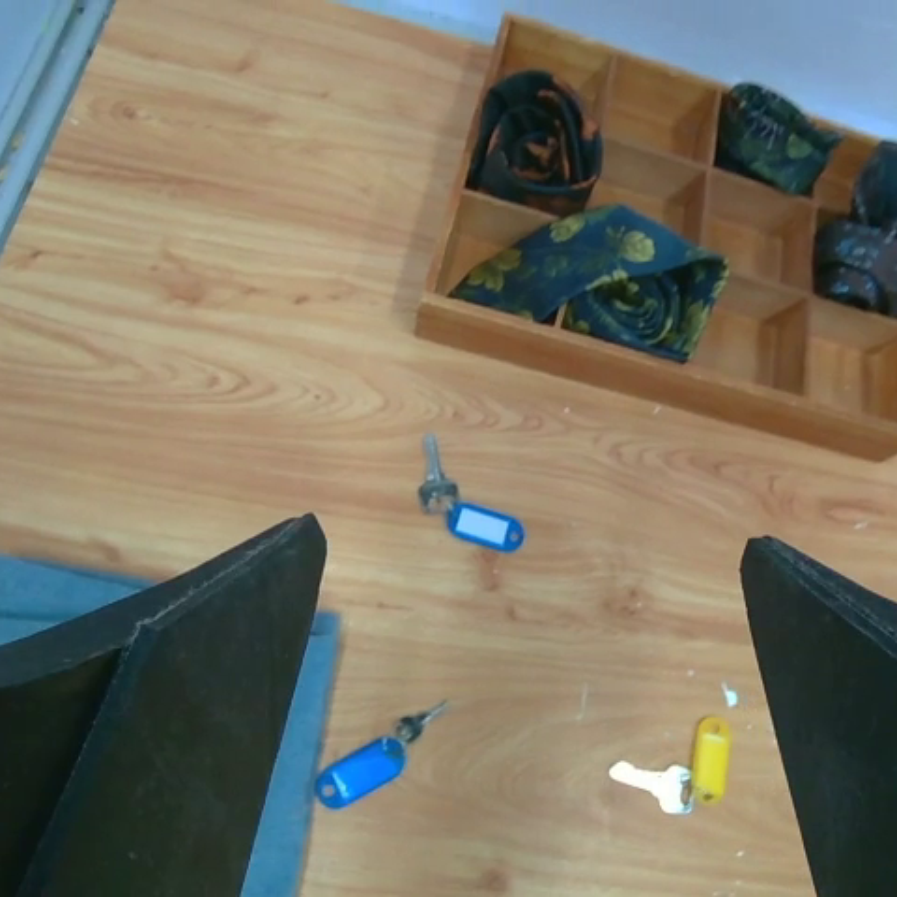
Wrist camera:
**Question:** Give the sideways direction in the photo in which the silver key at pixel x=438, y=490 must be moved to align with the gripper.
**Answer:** right

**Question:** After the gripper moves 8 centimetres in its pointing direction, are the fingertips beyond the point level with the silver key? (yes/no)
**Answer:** no

